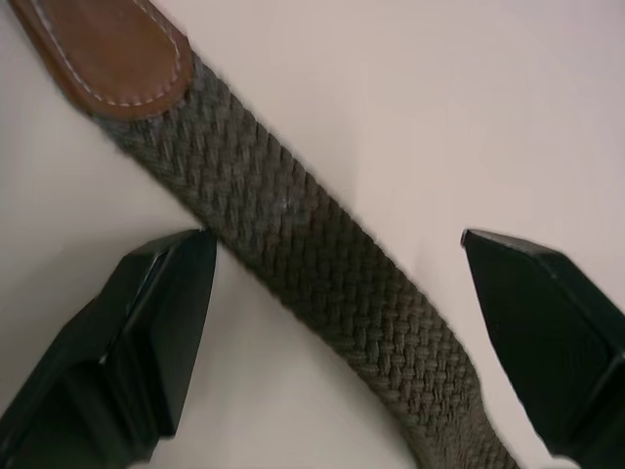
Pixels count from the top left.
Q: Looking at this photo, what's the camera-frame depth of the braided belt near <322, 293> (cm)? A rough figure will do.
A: 10 cm.
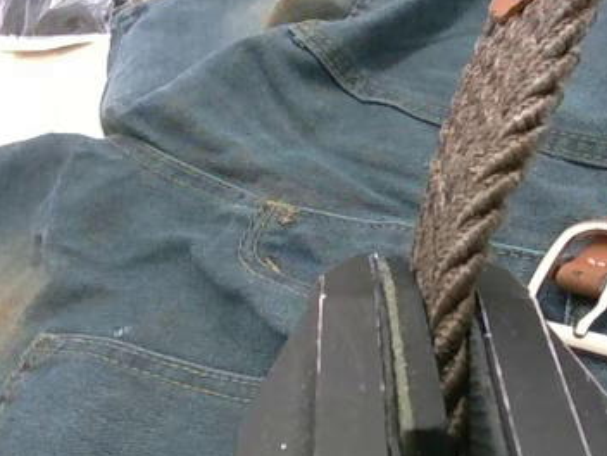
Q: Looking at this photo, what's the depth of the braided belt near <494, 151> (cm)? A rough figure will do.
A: 7 cm.
